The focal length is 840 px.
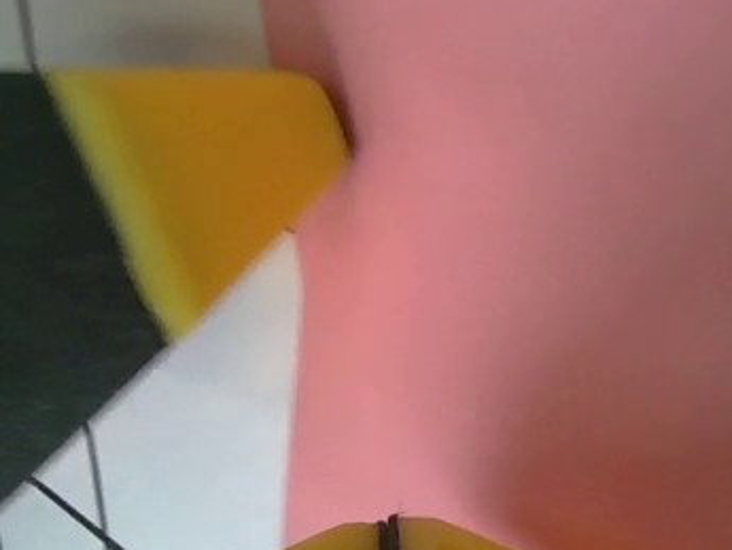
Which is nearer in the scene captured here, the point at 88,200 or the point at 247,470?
the point at 88,200

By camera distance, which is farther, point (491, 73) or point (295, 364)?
point (295, 364)

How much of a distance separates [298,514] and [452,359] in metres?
0.057

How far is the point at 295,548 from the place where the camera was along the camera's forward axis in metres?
0.083

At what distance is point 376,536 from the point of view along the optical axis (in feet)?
0.280

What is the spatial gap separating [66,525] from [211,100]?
0.191 meters

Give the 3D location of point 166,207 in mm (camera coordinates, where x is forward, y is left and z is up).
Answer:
(101, 24, 8)

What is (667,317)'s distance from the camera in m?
0.093

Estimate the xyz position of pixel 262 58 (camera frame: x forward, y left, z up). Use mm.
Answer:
(135, 17, 35)

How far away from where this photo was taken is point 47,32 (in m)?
0.190

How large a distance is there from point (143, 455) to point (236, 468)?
4.2 cm

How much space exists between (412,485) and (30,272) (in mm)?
66

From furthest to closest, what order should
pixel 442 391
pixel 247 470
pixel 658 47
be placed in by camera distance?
pixel 247 470 → pixel 442 391 → pixel 658 47

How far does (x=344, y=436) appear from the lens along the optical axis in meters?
0.141

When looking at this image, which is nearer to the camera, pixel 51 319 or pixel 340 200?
pixel 51 319

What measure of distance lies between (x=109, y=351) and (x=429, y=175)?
4.7 centimetres

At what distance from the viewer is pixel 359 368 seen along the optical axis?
13.5 centimetres

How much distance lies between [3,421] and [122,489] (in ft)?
0.401

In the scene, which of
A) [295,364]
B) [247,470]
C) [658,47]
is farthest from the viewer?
[247,470]

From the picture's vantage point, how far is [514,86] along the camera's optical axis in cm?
10.1

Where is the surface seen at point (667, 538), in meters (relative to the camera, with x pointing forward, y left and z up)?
(0.099, -0.036, -0.031)

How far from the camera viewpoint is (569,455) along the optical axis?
0.352 feet

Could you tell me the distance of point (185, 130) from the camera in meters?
0.104
